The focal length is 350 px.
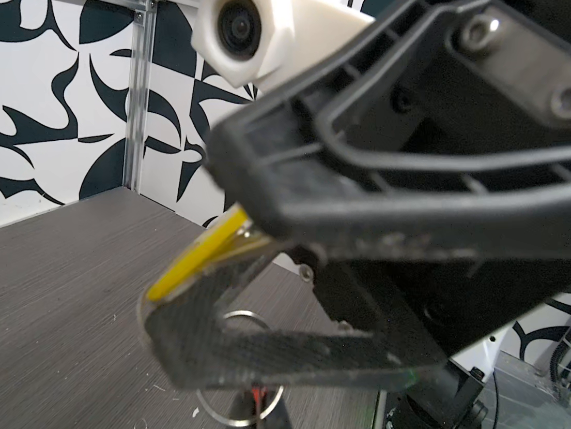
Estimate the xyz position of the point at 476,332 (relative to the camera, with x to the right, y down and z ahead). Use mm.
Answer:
(49, 29, 95)

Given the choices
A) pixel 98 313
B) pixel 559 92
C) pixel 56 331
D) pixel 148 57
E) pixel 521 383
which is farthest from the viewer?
pixel 148 57

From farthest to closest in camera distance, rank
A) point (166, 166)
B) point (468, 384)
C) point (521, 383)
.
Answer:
point (166, 166), point (521, 383), point (468, 384)

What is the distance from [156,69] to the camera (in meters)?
0.822

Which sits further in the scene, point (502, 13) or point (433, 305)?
point (433, 305)

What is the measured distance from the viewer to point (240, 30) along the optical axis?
12.9 cm

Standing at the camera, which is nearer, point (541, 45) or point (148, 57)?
point (541, 45)

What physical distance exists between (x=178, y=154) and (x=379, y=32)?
2.818 feet

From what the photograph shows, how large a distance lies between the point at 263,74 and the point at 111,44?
0.780 meters

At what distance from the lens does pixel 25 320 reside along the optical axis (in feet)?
1.497

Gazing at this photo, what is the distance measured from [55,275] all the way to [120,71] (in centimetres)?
47.4

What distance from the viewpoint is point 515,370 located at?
26.97 inches

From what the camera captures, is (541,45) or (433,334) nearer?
(541,45)

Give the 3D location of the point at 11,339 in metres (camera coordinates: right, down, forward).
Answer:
(-0.364, 0.154, 0.427)

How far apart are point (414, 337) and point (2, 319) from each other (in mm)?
563

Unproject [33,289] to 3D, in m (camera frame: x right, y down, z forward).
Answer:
(-0.395, 0.108, 0.508)

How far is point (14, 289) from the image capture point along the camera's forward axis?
0.496 m

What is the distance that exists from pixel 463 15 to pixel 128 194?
0.892m

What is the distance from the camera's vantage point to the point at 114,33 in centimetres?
73.9

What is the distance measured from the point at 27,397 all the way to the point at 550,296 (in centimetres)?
49.4

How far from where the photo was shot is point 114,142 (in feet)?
2.765

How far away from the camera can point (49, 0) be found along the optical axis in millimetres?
588

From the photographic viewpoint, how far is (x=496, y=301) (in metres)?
0.091
